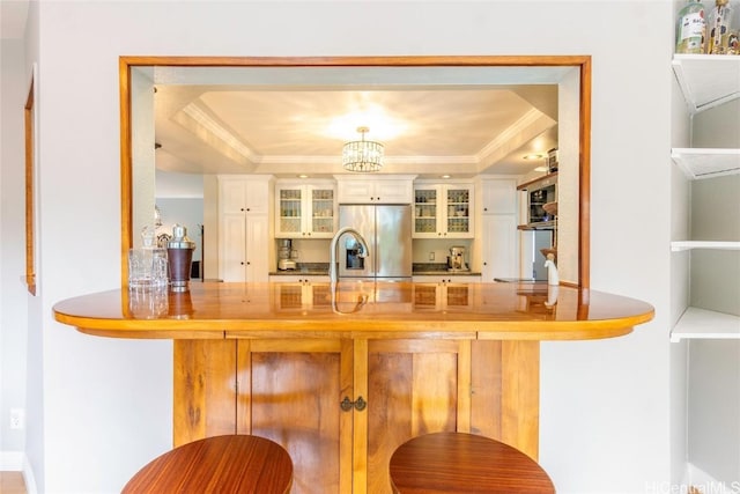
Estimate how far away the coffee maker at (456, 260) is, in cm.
499.2
